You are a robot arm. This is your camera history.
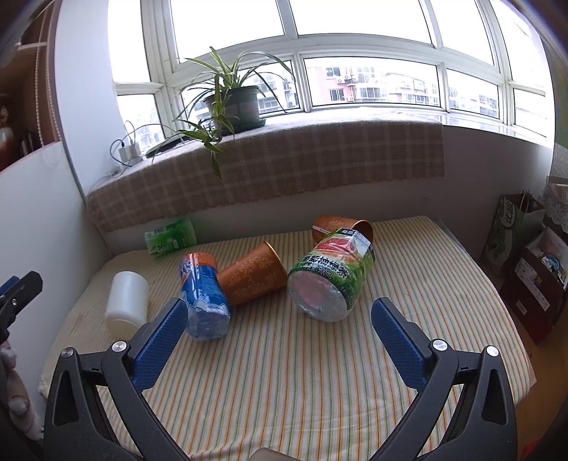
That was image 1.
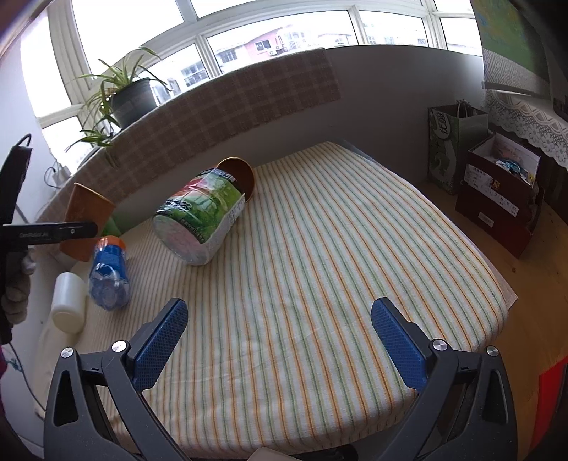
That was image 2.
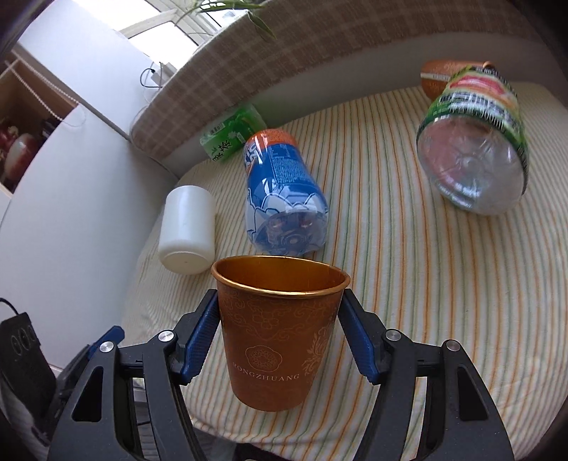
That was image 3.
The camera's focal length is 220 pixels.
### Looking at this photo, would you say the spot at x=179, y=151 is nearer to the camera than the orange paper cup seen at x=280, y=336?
No

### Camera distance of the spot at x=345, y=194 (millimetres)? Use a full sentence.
Relative to the camera, the spot at x=345, y=194 sits at a depth of 193 millimetres.

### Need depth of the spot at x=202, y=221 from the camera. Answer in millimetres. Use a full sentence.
The distance between the camera and the spot at x=202, y=221 comes out to 250 millimetres.

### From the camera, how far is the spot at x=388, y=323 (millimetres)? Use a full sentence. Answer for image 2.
In camera coordinates, the spot at x=388, y=323 has a depth of 84 millimetres.

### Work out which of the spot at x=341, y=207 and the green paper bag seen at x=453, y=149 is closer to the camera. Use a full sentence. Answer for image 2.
Comparing the spot at x=341, y=207 with the green paper bag seen at x=453, y=149, the nearer to the camera is the spot at x=341, y=207.

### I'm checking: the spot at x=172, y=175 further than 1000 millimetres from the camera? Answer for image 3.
No

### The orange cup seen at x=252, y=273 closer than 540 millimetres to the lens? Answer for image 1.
Yes

